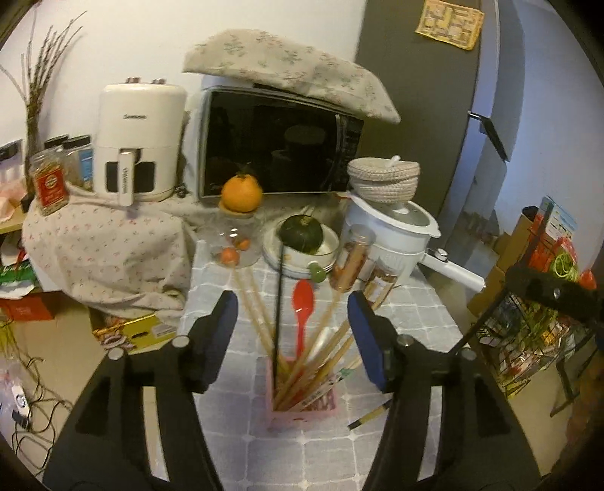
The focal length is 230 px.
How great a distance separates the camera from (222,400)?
251 millimetres

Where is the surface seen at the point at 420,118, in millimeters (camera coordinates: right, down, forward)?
(429, -398, 612)

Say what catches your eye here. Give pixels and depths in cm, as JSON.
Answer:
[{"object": "microwave", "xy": [275, 150], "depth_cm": 52.3}]

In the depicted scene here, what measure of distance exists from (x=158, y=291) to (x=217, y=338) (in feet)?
1.886

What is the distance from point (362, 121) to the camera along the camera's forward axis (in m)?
0.601

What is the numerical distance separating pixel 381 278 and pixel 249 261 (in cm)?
28.9

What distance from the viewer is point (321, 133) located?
0.553 metres

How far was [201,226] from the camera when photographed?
55.3cm

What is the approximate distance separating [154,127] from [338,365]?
59.5 cm

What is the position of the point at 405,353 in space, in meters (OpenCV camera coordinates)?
(0.041, 0.041, 0.068)

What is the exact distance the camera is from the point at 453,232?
0.610 metres

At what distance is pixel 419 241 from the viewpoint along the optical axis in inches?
17.84

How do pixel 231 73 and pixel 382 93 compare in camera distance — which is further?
pixel 382 93

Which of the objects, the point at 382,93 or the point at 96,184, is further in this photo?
the point at 382,93

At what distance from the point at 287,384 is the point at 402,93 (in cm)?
88.8

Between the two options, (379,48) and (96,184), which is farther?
(379,48)

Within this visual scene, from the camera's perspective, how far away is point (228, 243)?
49.2 cm

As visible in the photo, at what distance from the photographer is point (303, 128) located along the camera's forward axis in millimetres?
524
